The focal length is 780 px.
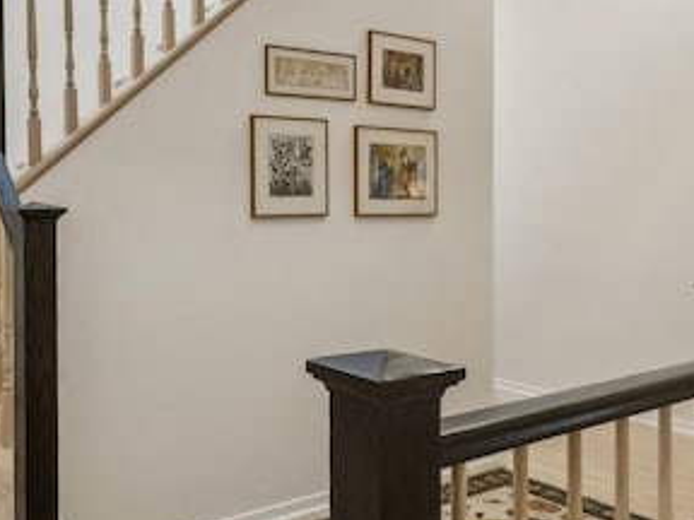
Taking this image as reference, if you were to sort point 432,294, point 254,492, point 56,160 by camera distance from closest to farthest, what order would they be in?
point 56,160, point 254,492, point 432,294

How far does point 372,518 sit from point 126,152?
2.03 metres

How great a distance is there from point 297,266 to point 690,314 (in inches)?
89.4

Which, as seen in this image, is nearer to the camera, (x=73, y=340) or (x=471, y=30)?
(x=73, y=340)

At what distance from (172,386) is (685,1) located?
331cm

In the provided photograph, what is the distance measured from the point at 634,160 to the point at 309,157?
2.17m

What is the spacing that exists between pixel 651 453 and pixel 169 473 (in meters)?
2.51

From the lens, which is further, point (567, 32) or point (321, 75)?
point (567, 32)

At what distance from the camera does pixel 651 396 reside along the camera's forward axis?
126 centimetres

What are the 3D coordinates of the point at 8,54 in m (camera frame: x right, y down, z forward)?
(-1.57, -0.96, 3.43)

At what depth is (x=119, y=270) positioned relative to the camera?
2.68 metres

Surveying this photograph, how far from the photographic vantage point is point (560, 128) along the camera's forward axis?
189 inches

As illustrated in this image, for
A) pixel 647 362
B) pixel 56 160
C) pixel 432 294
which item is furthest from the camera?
pixel 647 362

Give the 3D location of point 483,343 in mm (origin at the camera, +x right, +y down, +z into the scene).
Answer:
(649, 398, 3903)

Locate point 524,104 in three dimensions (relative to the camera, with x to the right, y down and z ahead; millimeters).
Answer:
(1101, -989, 4987)

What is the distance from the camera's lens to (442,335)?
12.2 feet

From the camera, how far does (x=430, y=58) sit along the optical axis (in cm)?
357

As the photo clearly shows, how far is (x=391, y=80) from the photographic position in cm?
342

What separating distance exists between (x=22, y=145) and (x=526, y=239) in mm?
3088

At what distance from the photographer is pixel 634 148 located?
14.6ft

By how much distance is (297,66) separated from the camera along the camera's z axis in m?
3.08

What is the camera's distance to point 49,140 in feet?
11.8
